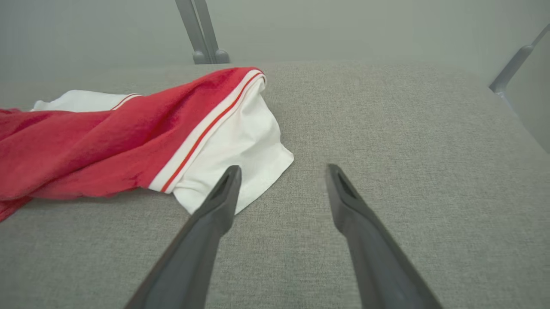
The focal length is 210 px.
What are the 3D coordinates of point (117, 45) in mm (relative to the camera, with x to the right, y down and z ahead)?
(-478, -332, 626)

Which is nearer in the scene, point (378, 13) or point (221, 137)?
point (221, 137)

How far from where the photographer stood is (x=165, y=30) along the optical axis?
59.1cm

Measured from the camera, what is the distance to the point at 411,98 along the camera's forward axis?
281 mm

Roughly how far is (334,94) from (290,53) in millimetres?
418

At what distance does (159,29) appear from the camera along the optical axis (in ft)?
1.927

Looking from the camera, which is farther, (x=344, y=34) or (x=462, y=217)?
(x=344, y=34)

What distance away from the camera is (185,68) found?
0.357m

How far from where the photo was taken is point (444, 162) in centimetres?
21.8

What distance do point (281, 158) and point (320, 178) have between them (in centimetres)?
4.3

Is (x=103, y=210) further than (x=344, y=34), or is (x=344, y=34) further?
(x=344, y=34)

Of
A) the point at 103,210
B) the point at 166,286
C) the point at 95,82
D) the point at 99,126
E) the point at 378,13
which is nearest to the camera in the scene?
the point at 166,286

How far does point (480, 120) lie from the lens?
0.257m

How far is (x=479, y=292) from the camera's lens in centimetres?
15.2

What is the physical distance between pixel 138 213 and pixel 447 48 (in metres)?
0.848

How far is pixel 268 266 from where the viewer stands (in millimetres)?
168

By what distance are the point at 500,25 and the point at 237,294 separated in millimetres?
895

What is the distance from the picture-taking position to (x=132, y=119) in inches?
7.12

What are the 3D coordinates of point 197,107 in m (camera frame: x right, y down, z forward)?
(-0.072, -0.044, 0.199)

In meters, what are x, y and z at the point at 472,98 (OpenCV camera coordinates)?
(0.276, -0.079, 0.286)

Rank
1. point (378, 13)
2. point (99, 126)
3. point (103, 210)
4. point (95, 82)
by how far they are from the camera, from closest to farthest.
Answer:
point (99, 126) < point (103, 210) < point (95, 82) < point (378, 13)

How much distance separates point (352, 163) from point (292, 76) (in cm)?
17.3

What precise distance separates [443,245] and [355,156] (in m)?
0.106
